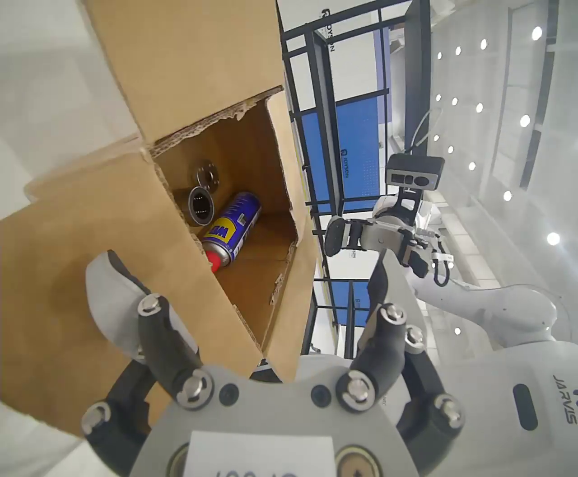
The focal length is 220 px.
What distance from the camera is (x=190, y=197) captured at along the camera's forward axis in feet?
0.911

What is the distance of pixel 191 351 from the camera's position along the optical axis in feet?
0.237

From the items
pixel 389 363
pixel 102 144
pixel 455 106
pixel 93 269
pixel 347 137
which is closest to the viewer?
pixel 389 363

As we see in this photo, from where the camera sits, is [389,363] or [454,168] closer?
[389,363]

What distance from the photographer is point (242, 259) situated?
36.9 centimetres

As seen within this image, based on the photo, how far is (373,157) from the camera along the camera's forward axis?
2.789 m

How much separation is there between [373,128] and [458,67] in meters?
2.920

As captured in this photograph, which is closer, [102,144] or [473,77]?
[102,144]

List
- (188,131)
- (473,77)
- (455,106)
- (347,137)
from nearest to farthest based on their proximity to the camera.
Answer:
(188,131) < (347,137) < (473,77) < (455,106)

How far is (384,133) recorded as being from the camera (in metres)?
2.627

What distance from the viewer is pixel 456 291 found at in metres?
0.501

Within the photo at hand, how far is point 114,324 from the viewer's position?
0.076m

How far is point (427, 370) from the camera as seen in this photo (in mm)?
71

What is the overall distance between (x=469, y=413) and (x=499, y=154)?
515.6 centimetres

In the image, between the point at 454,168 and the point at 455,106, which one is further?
the point at 454,168

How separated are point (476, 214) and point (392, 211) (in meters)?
5.604

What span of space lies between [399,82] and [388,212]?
3212 millimetres

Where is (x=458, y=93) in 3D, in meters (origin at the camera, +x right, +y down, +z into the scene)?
(3.429, -2.804, 3.781)

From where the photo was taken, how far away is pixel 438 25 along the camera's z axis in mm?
3472

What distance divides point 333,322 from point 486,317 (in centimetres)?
393.2

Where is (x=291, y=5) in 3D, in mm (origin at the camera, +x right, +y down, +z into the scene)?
(156, -2506, 2118)

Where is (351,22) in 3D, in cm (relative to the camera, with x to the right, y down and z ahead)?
(78.9, -229.4, 209.5)

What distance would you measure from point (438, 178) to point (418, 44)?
66.3 cm
